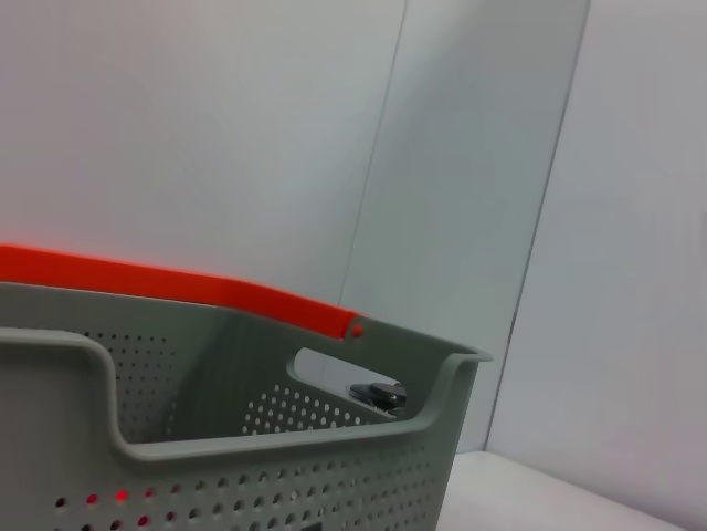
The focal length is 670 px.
I'd like the distance from the camera to the spot at pixel column 331, row 33. In centimetres, please.

Approx. 60.5cm

From where the camera sits, does the spot at pixel column 232, row 466 lie nearer than the spot at pixel column 21, row 266? Return a boolean.

True

How far does the camera sit from the spot at pixel column 580, row 342, in centimetres?

Approx. 92.3cm

quick q: the spot at pixel column 111, row 169 under 20cm from the cam? Return a boolean.

False

From where the camera sits, does the spot at pixel column 51, row 451 lie nearer than the spot at pixel column 557, row 201? Return a boolean.

True

